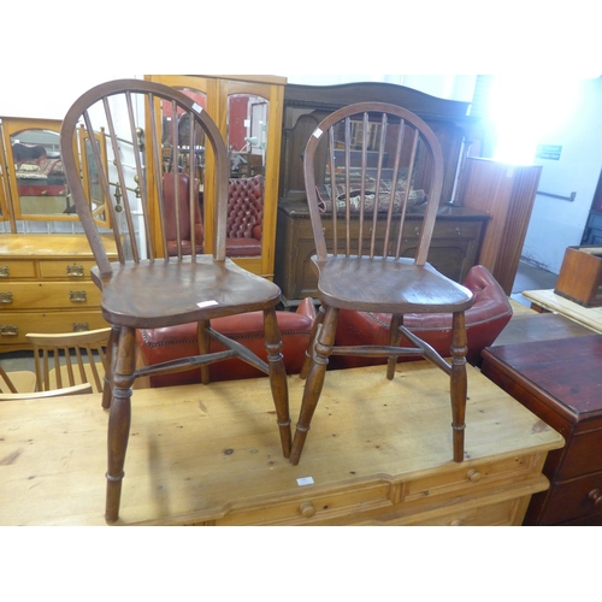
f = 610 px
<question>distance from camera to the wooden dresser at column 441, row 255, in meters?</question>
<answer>roughly 4.006 meters</answer>
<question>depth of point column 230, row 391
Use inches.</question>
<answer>roughly 77.2 inches</answer>
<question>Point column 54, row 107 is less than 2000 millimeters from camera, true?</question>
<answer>nope</answer>
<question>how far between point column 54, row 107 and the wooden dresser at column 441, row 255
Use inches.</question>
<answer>roughly 98.3 inches</answer>
